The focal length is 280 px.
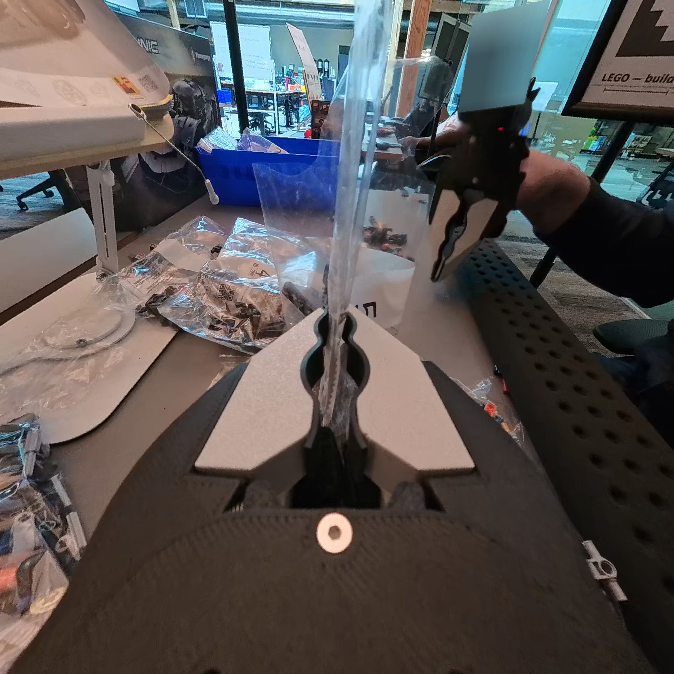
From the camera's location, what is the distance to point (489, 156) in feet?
0.979

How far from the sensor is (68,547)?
0.495ft

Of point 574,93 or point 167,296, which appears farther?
point 574,93

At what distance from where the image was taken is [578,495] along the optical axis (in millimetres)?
179

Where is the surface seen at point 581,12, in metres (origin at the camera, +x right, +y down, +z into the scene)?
(2.960, -3.938, 3.428)

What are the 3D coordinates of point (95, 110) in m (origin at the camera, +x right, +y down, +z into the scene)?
(-0.172, -0.162, 0.202)

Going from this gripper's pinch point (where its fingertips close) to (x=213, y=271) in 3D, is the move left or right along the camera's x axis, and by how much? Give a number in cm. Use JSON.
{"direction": "left", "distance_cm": 13.0}

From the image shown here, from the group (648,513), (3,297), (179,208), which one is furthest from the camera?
(179,208)

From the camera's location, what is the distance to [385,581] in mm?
44

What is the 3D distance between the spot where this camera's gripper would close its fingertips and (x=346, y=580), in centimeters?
12.0

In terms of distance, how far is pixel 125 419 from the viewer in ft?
0.714

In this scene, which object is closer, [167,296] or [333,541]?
[333,541]

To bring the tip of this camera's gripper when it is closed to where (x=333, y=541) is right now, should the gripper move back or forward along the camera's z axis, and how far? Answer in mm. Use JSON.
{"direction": "back", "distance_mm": 99}

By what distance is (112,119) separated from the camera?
21.3 cm

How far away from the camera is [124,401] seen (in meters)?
0.230

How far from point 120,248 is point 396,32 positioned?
5885mm

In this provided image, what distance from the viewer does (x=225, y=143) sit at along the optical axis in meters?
0.614

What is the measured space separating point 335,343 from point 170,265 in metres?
0.328

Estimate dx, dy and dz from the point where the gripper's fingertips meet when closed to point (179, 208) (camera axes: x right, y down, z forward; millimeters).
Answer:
(-314, -240, 411)

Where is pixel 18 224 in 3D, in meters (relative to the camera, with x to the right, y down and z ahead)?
(-2.368, -0.839, 2.102)

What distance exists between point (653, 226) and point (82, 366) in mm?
629

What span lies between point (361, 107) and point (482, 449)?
98 mm

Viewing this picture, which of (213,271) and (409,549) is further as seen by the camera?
(213,271)

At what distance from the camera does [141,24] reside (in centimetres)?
42.1

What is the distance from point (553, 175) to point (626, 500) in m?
0.339

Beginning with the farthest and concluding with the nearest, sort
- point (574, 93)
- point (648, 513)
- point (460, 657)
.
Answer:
point (574, 93) → point (648, 513) → point (460, 657)

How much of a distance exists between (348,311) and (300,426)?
0.061 m
